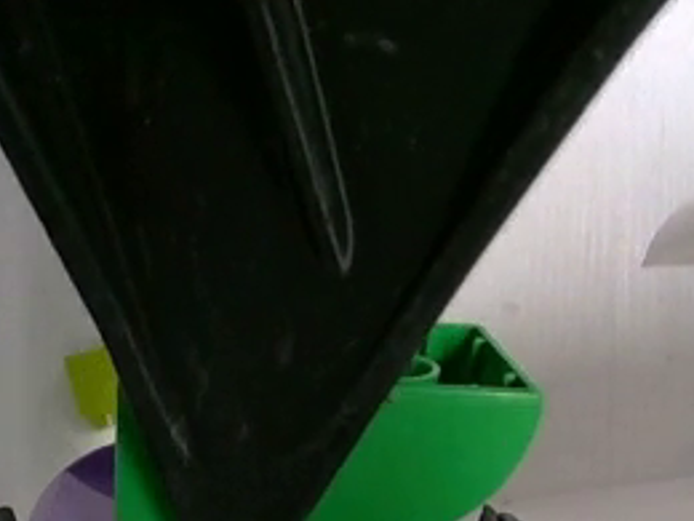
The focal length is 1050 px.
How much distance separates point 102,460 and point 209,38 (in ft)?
0.26

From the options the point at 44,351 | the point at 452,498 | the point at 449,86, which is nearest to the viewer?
the point at 449,86

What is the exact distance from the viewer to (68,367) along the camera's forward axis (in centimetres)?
30.5

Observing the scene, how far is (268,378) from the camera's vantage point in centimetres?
9.9

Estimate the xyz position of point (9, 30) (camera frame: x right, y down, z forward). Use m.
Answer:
(-0.027, -0.018, 0.085)

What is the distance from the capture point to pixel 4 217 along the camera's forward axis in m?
0.34

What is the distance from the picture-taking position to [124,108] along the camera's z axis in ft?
0.30

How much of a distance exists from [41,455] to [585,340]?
0.19 meters

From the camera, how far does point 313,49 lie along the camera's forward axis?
0.09 metres

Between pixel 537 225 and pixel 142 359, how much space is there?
0.978ft

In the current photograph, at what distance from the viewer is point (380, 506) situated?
0.12 metres

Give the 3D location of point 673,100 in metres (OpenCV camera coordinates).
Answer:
(0.121, -0.058, 0.406)

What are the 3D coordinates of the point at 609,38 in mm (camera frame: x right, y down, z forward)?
(20, -16, 84)

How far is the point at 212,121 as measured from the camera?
3.59 inches

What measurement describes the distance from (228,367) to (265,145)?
2.2 cm

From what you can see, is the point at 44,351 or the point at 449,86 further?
the point at 44,351

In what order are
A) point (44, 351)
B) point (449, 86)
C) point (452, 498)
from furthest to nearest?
point (44, 351) → point (452, 498) → point (449, 86)

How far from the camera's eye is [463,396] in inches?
4.55

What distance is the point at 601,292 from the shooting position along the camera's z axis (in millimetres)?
385
